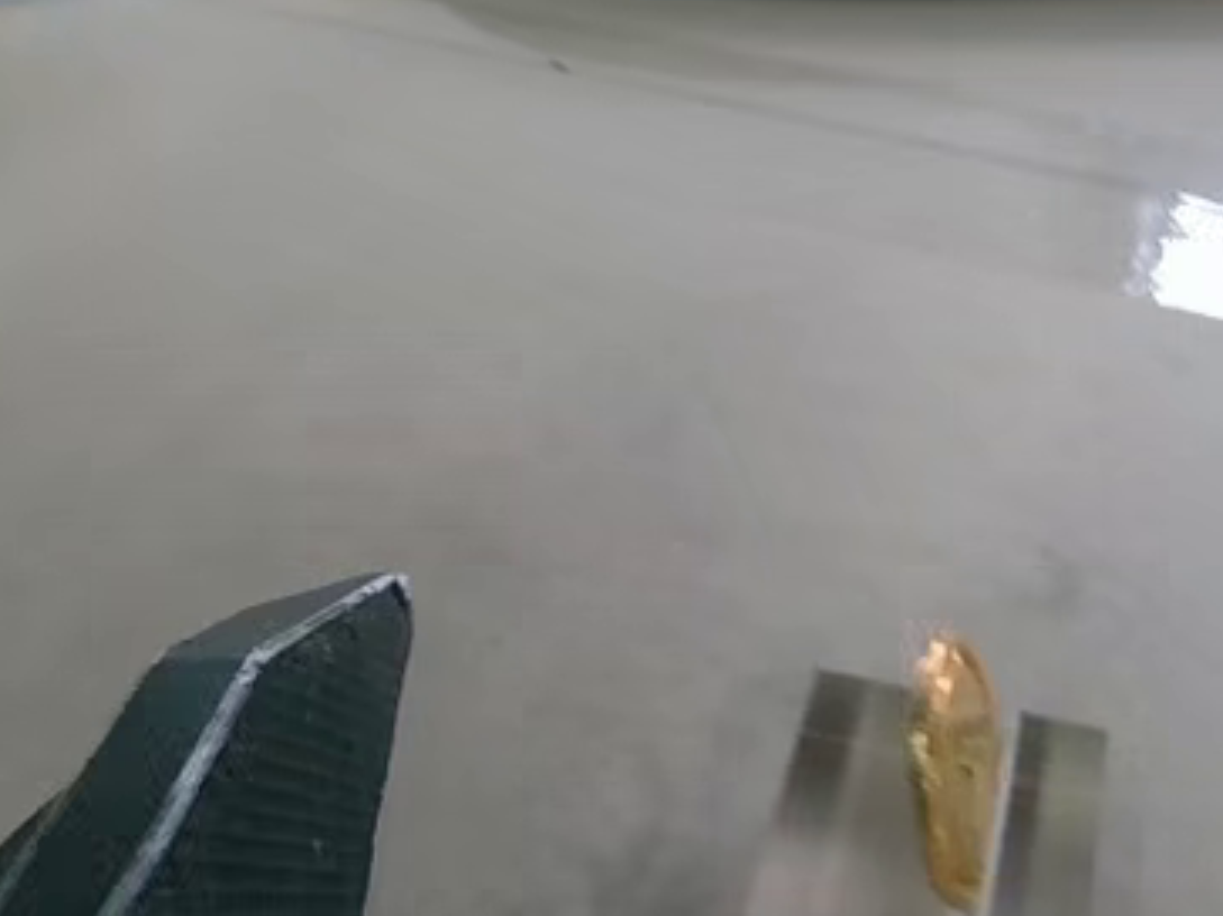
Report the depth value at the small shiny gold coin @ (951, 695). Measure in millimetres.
127 millimetres
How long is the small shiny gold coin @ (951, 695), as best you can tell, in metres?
0.026 metres
